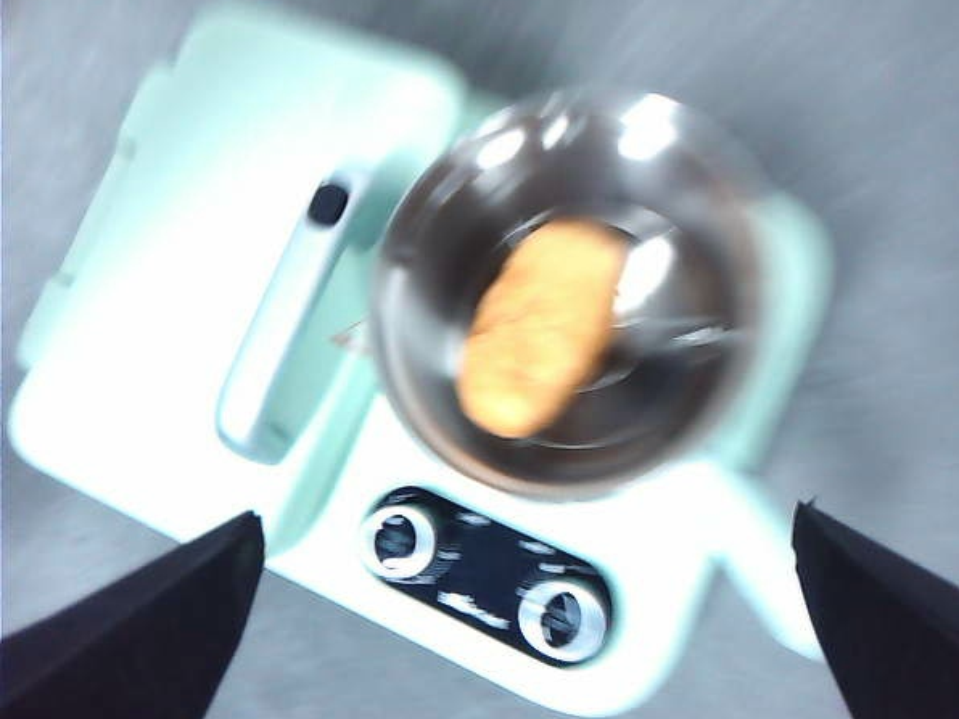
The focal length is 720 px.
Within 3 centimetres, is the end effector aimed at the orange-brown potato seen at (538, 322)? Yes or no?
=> Yes.
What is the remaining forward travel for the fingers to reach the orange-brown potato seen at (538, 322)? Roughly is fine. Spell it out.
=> Sixteen centimetres.
